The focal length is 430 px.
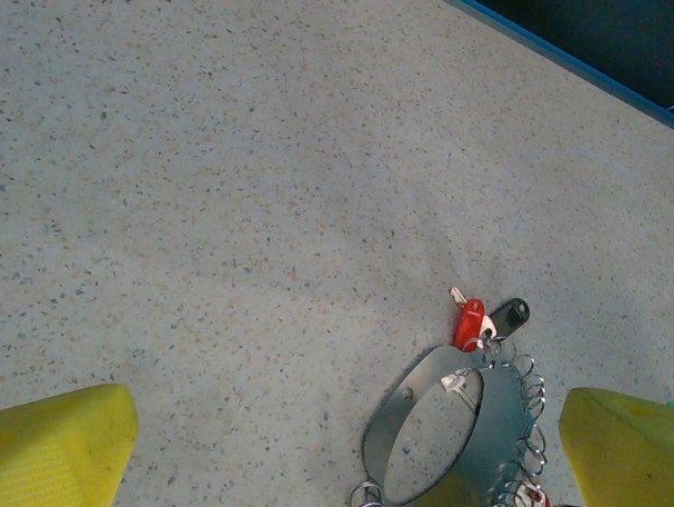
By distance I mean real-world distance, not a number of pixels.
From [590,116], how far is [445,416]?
0.40 meters

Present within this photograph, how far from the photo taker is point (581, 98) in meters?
0.50

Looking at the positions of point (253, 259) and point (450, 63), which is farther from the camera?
point (450, 63)

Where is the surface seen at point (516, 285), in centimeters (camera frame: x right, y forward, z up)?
(15.8, 37.6, -2.8)

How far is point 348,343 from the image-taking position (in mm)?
296

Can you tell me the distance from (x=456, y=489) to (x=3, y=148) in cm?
35.6

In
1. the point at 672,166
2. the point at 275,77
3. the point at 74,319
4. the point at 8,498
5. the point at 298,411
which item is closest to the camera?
the point at 8,498

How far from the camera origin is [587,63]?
0.54 metres

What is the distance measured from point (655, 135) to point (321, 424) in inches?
22.42

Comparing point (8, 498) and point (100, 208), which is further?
point (100, 208)

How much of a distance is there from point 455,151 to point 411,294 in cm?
14.4

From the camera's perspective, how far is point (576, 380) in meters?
0.38

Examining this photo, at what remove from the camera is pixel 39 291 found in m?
0.23

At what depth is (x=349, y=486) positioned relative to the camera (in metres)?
0.27

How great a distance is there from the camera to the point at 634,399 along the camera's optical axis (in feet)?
0.27

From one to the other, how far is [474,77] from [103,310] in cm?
38.4

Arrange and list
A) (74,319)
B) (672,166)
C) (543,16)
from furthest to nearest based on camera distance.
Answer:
1. (672,166)
2. (543,16)
3. (74,319)

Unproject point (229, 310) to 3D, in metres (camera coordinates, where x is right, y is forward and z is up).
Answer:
(-0.067, 0.268, -0.035)

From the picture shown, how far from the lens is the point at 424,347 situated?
0.32 m

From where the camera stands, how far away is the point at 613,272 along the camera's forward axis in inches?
17.27

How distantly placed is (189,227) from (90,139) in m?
0.08

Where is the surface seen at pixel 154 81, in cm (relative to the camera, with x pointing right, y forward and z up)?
(-12.1, 28.5, 11.4)

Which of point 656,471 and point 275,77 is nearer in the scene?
point 656,471
